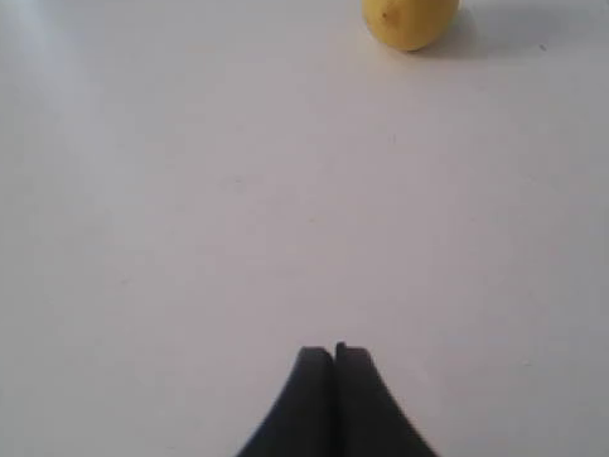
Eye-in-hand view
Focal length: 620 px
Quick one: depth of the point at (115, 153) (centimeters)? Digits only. 35.2
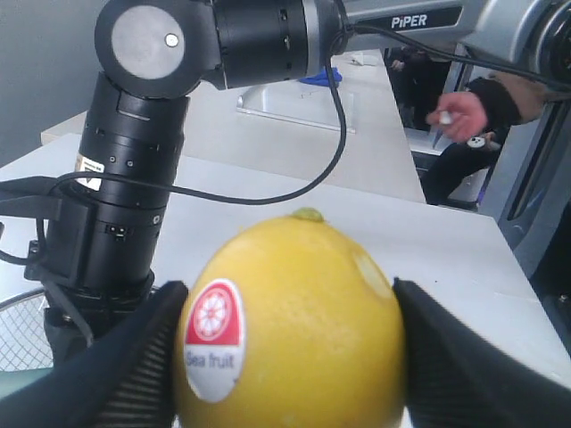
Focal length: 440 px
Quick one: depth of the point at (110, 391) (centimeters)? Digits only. 6.8
